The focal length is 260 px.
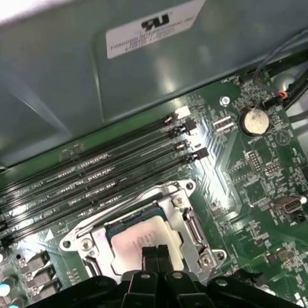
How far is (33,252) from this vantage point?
164 mm

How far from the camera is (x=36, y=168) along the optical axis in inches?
6.61

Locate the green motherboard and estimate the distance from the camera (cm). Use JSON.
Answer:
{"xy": [258, 193], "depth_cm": 19.6}

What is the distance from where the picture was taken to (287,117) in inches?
8.06

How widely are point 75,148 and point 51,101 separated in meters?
0.080

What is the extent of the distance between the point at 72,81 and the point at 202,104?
12.6 centimetres

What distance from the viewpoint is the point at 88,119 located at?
0.146 meters

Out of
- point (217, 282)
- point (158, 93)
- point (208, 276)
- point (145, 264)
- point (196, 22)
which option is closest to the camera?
point (196, 22)

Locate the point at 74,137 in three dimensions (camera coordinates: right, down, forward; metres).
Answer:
(-0.054, -0.012, 0.171)

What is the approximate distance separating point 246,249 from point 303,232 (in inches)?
1.90

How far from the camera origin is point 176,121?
0.579 feet

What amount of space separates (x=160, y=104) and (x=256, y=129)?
0.074m

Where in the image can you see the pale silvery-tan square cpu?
[144,242]

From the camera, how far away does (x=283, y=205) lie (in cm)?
18.5

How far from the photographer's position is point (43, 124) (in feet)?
0.395

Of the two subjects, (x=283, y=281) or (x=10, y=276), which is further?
(x=283, y=281)

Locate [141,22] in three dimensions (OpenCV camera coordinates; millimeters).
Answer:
(-3, -35, 67)

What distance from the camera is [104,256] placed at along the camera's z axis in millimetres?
166

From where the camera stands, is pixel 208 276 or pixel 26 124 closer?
pixel 26 124
